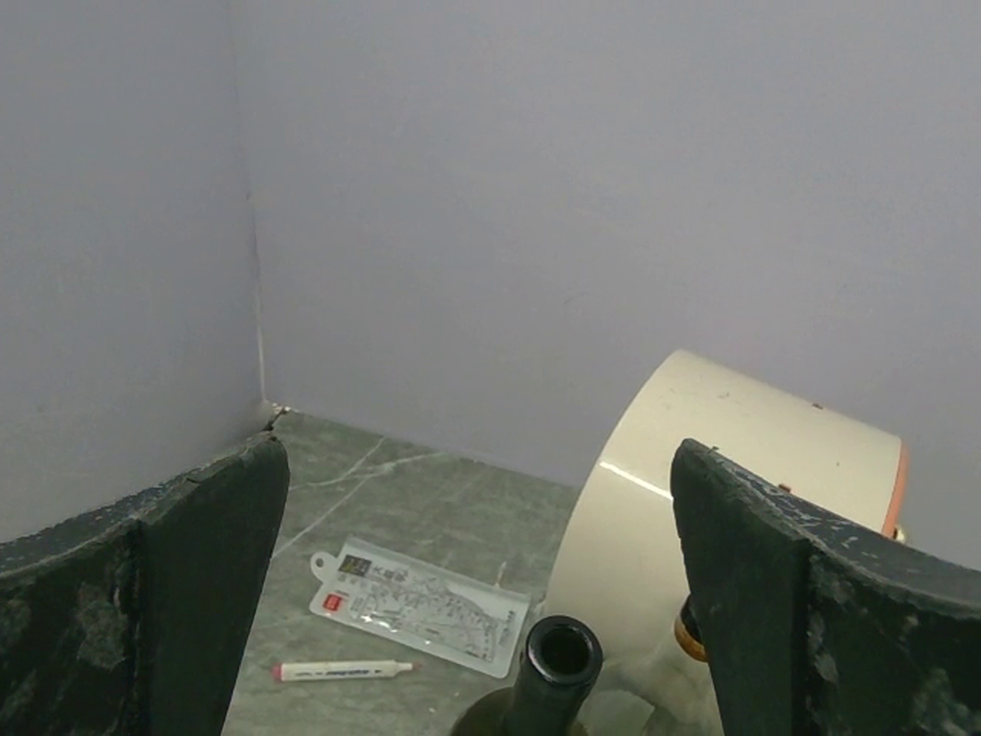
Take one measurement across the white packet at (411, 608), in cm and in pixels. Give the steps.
True size ≈ 7.6 cm
Edges: (401, 642), (427, 562)
Size in the image = √((427 − 401)² + (642 − 562)²) = 84 px
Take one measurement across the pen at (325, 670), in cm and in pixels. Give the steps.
True size ≈ 11.2 cm
Edges: (272, 672), (417, 668)
Size in the image = √((417 − 272)² + (672 − 668)²) = 145 px
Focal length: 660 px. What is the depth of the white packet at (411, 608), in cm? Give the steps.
Distance from the camera = focal length × true size / size in the image = 660 × 7.6 / 84 = 59.7 cm
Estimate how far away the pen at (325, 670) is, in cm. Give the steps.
Distance from the camera = focal length × true size / size in the image = 660 × 11.2 / 145 = 51.0 cm
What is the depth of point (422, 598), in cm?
57.7
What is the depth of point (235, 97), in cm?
56.9
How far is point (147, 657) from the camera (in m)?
0.09
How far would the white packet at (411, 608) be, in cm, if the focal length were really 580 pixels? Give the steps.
Distance from the camera = focal length × true size / size in the image = 580 × 7.6 / 84 = 52.5 cm
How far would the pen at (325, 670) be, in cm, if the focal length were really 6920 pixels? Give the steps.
Distance from the camera = focal length × true size / size in the image = 6920 × 11.2 / 145 = 534.5 cm
